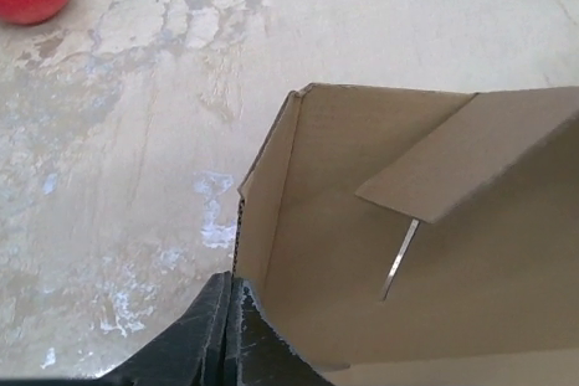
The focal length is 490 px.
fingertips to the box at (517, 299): 19 cm
